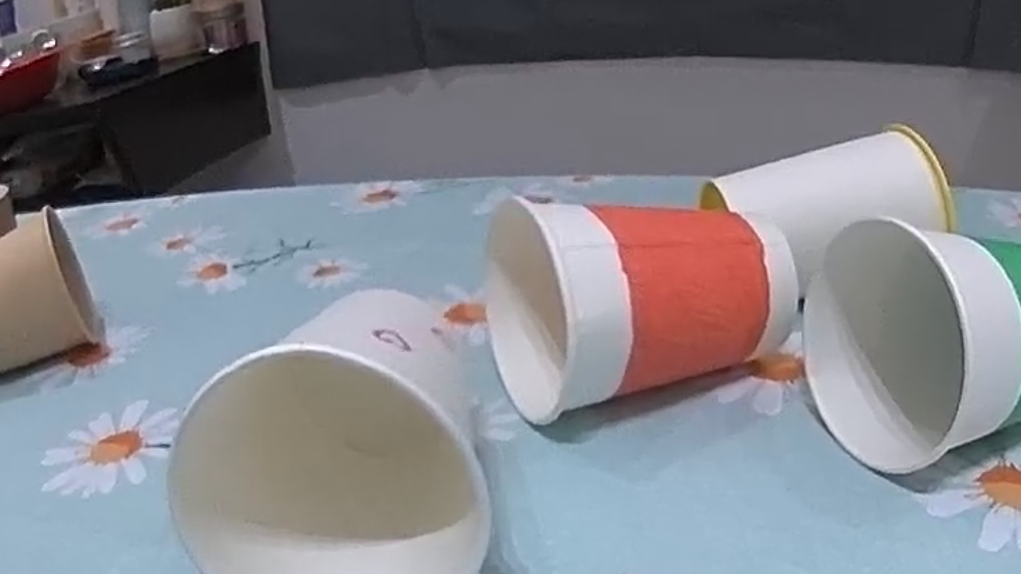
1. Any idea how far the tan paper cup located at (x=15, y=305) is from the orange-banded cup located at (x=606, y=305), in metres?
0.267 m
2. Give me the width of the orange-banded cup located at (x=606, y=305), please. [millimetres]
57 mm
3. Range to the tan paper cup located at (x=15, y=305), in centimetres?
30.1 cm
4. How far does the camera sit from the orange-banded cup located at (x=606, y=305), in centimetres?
24.1 cm
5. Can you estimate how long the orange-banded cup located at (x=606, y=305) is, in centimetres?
10.8 cm
